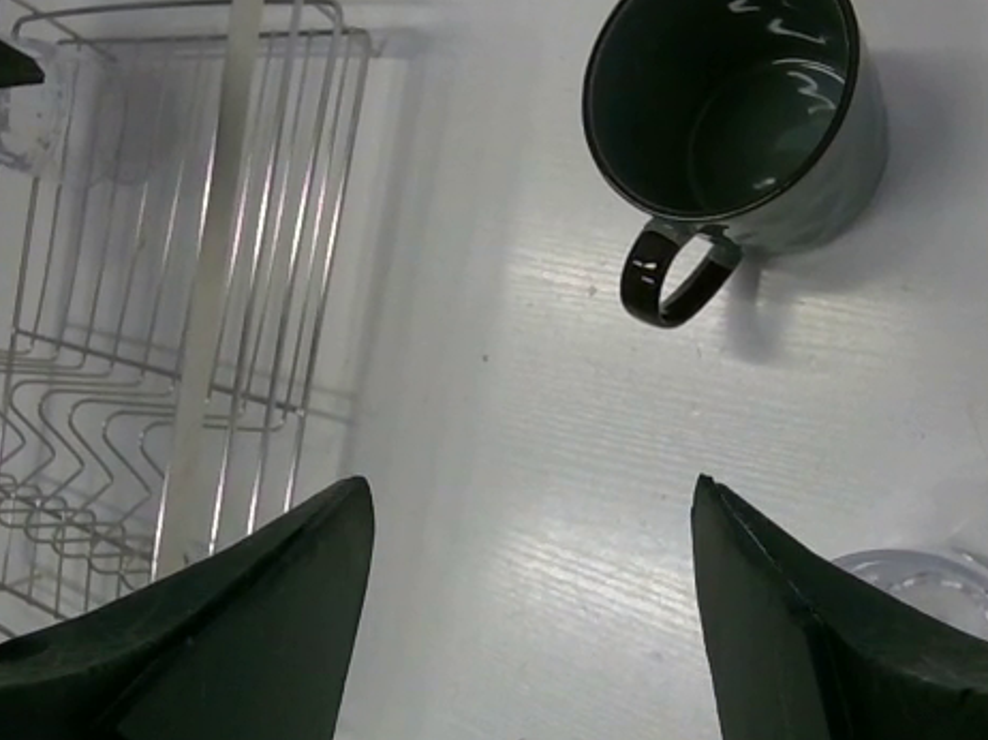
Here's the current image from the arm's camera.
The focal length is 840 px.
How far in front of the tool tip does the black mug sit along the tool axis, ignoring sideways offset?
23.0 cm
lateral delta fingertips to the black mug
7.5 cm right
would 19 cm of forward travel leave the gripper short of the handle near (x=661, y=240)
no
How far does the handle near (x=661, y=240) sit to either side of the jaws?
3.8 cm right
